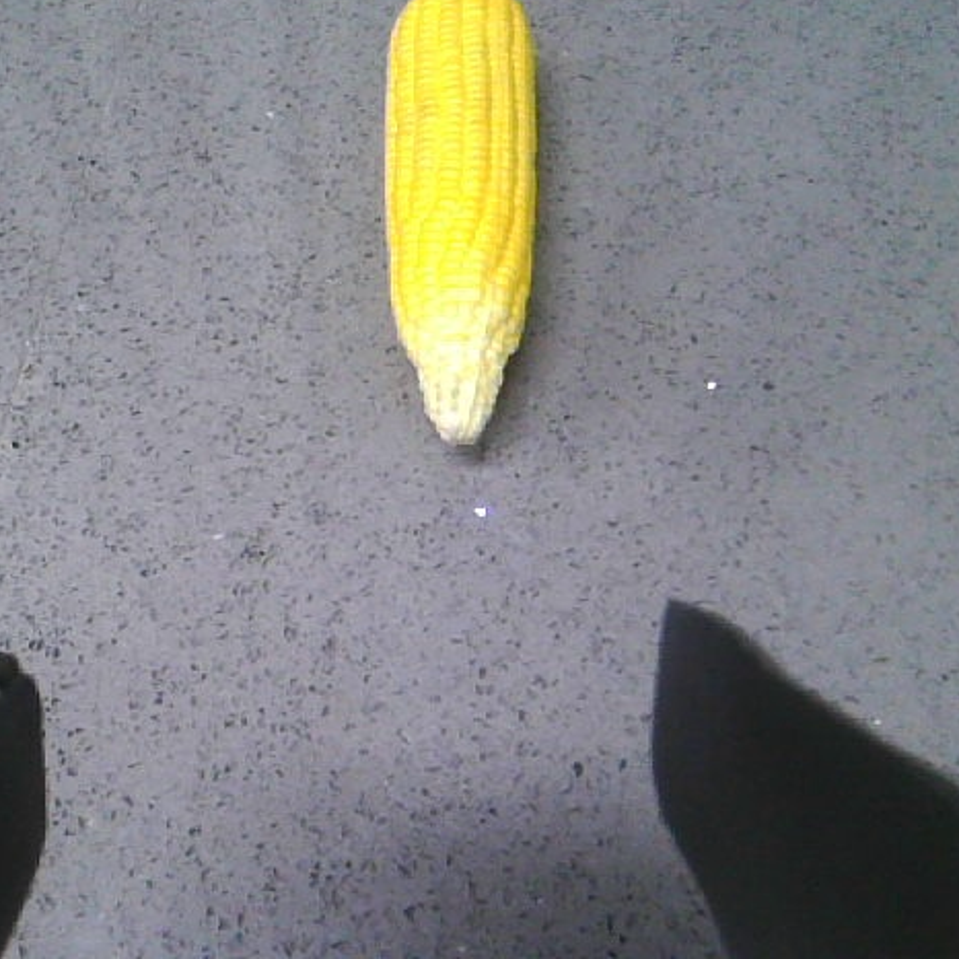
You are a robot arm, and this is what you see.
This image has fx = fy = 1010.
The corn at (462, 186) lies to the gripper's right.
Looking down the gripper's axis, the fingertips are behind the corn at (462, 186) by 216 mm.
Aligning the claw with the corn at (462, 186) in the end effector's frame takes 34 mm right and 36 mm up.
